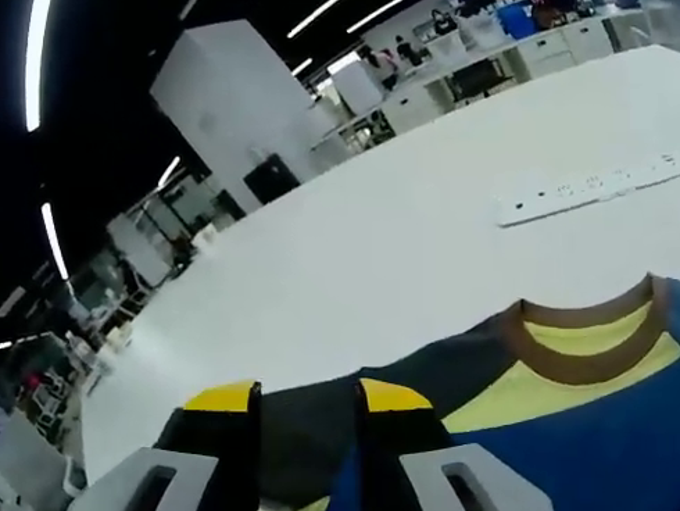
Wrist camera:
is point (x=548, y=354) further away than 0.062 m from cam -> Yes
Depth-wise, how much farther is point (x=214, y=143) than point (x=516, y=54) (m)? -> ~1.34 m
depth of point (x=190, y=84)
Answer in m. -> ~2.37 m
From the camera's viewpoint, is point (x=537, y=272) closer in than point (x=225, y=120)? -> Yes
